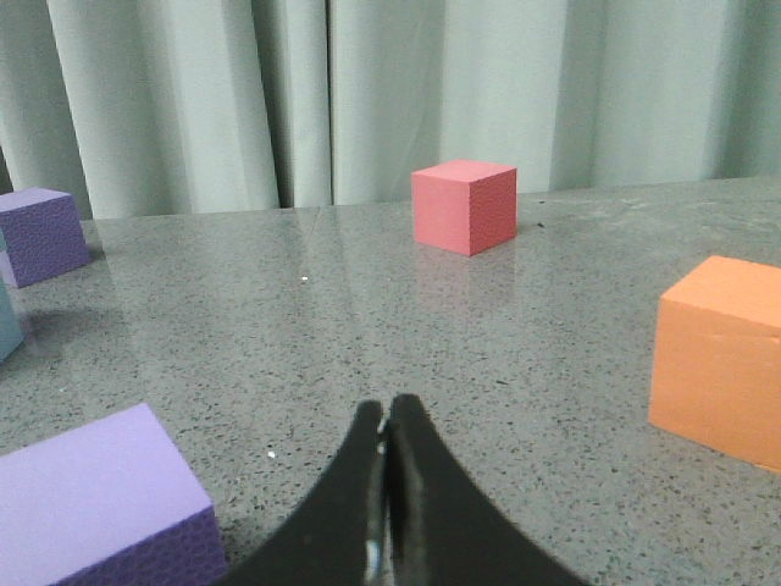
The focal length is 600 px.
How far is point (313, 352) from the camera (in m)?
0.343
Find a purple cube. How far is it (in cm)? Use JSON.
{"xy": [104, 506], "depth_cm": 15.3}
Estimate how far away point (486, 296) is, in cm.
39.9
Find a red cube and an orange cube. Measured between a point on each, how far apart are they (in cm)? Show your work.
Red cube: at (464, 205), depth: about 45.7 cm
Orange cube: at (723, 357), depth: about 23.2 cm
Gap in the image plane: about 11.1 cm
Depth gap = 45.7 - 23.2 = 22.5 cm
Straight-line distance = sqrt(gap in the image plane^2 + depth gap^2) = sqrt(11.1^2 + 22.5^2) = 25.1 cm
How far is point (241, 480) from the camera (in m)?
0.249
